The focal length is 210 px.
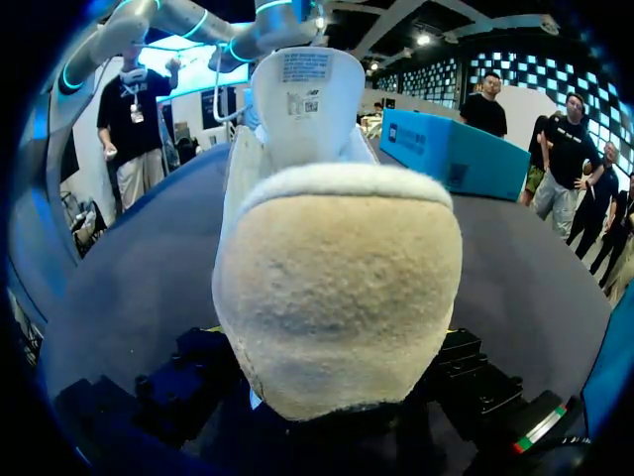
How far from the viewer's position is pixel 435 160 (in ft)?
1.124

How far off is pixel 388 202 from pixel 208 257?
7.73 inches

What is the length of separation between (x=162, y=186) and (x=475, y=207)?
66.6 centimetres

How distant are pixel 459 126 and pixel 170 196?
546mm

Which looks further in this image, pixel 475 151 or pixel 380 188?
pixel 475 151

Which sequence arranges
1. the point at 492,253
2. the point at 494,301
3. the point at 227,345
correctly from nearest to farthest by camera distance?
the point at 227,345 → the point at 494,301 → the point at 492,253

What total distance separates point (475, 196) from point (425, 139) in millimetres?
159

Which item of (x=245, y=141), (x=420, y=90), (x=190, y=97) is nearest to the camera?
(x=245, y=141)

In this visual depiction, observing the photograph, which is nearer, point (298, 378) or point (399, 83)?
point (298, 378)

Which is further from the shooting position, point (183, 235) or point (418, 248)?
point (183, 235)

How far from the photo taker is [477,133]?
275 mm

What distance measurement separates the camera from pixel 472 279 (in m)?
0.173

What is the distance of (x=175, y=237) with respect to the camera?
0.209 metres

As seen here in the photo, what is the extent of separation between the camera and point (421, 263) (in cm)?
4.6

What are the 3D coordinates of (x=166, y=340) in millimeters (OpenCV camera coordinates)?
(-123, 73, 108)

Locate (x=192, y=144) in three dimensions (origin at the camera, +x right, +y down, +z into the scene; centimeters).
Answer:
(-244.2, -176.5, 279.9)

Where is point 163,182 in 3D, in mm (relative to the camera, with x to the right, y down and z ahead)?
(-417, -152, 383)

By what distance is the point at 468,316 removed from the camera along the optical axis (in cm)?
13.8

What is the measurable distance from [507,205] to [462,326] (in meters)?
0.402

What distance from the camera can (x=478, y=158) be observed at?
12.09 inches

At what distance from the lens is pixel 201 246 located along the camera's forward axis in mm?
198

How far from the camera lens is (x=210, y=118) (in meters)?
3.574

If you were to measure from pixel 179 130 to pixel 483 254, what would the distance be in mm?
3897
